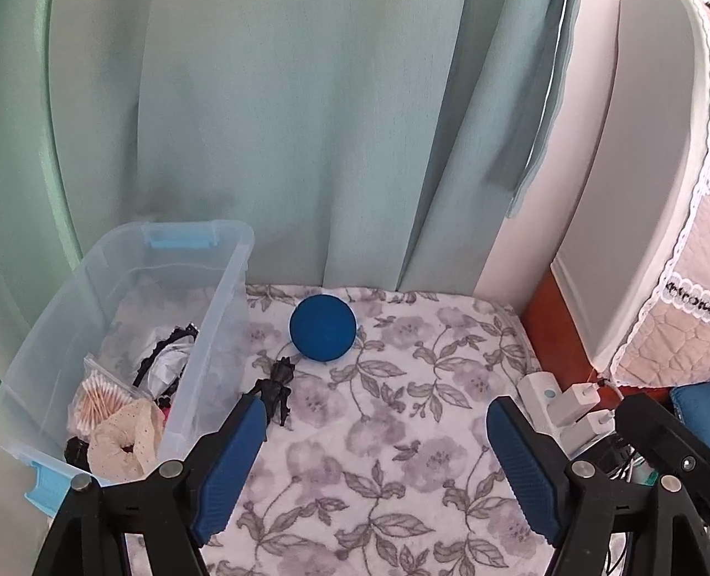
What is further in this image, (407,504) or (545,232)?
(545,232)

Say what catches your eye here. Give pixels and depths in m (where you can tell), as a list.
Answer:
- flowered blanket [376, 483]: 0.271 m
- clear bin [232, 284]

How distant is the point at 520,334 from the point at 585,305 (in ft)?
0.394

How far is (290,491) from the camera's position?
0.260 m

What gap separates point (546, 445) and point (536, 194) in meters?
0.339

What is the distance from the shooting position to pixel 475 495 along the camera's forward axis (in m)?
0.261

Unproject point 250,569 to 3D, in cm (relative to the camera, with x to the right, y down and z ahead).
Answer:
(-9.1, 22.8, 19.8)

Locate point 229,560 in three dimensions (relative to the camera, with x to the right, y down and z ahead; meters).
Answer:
(-0.109, 0.224, 0.201)

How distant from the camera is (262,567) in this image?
201 millimetres

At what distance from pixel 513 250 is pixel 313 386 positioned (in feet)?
0.948

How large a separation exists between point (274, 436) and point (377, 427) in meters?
0.102

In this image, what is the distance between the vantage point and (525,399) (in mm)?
349

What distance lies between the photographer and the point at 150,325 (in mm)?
383

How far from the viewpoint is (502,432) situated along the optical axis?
9.4 centimetres

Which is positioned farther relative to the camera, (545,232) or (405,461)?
(545,232)

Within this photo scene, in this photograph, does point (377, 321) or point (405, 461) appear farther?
point (377, 321)

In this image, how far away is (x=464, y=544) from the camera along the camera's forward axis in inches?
8.80

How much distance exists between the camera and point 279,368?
1.182ft
